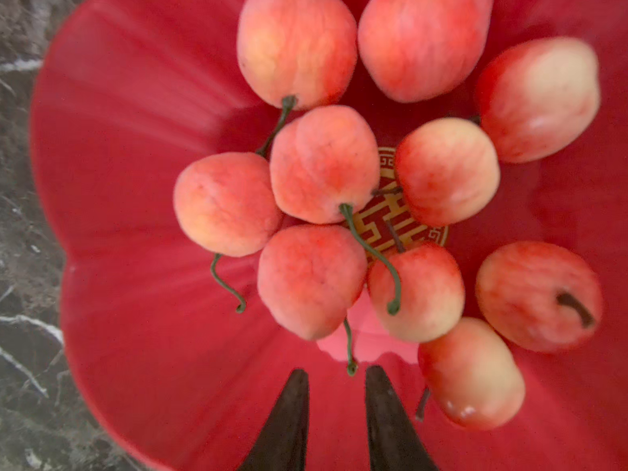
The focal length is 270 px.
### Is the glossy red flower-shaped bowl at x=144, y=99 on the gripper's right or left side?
left

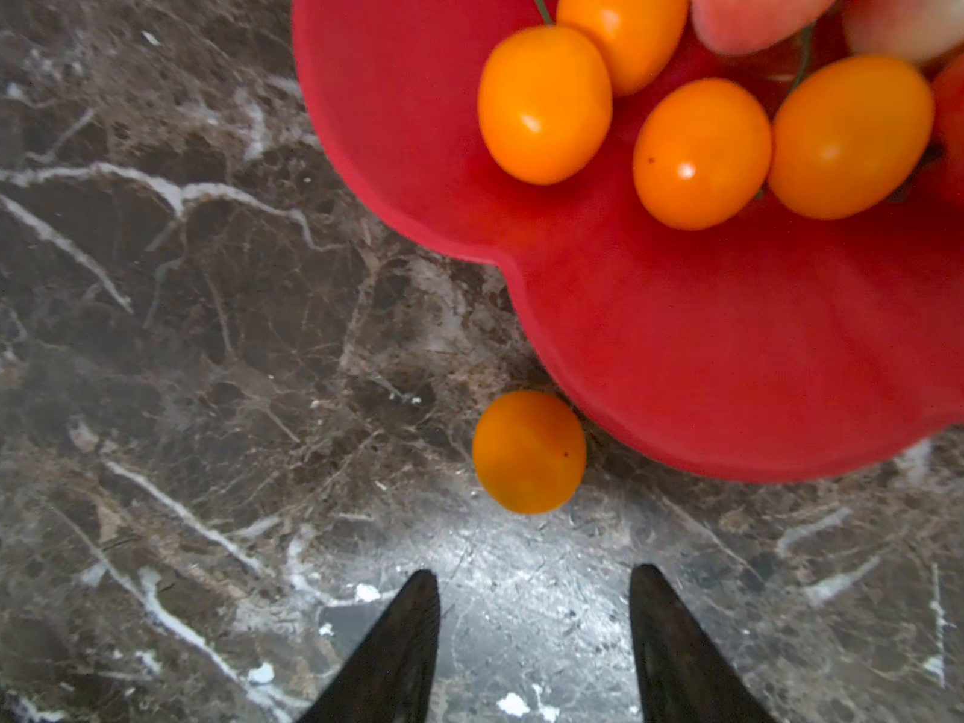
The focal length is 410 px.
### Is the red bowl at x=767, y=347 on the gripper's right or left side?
right

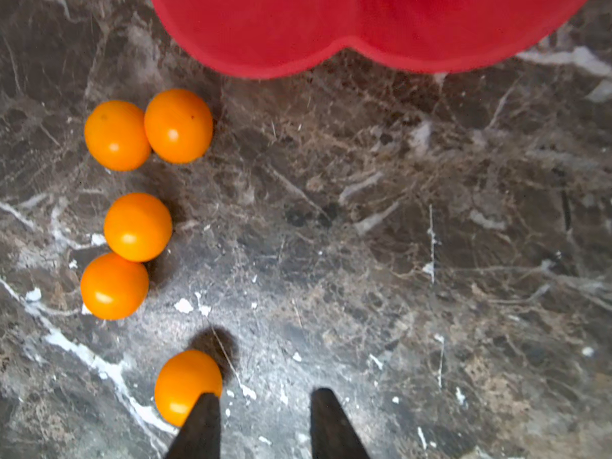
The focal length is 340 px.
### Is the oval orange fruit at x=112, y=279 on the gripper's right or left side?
left

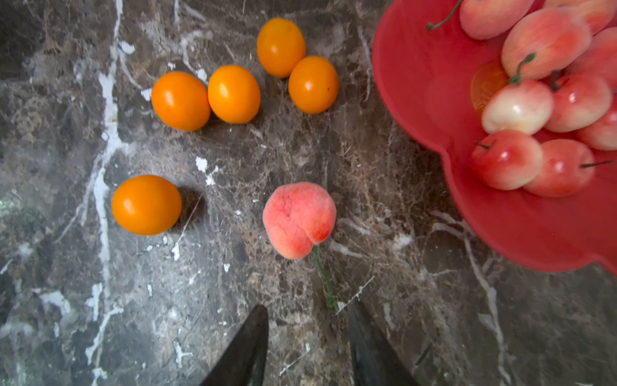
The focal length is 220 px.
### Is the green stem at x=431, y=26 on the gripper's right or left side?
right

